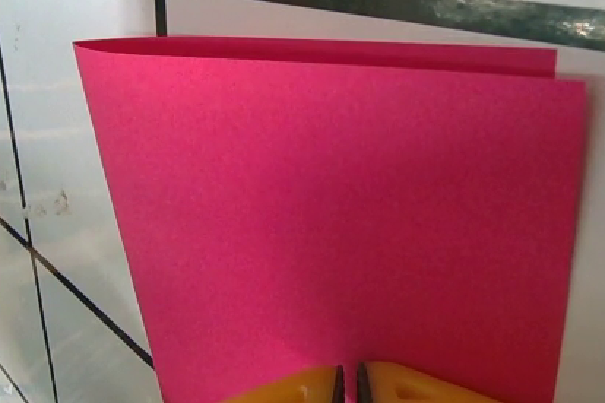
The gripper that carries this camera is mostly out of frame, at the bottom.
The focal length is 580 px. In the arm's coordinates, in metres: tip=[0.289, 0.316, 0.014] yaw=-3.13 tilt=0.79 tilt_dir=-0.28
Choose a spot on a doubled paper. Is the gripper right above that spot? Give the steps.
Doubled paper: pixel (341, 221)
Going straight down, the gripper lands at: (358, 390)
Error right in the image ≈ -0.001 m
Error up in the image ≈ 0.030 m
Image right, in the arm's axes = (cos(yaw), sin(yaw)) = (cos(-3.13), sin(-3.13)) = (-1.000, -0.012)
Image up, in the arm's axes = (-sin(yaw), cos(yaw)) = (0.012, -1.000)
Move = error right × image right + error up × image up = -0.001 × (-1.000, -0.012) + 0.030 × (0.012, -1.000) = (0.001, -0.030) m
New position = tip + move = (0.289, 0.316) + (0.001, -0.030) = (0.290, 0.286) m
Distance to move = √(0.001² + (-0.030)²) = 0.030 m
Lined up (within 0.02 m)? 0.030 ≥ 0.02, so no
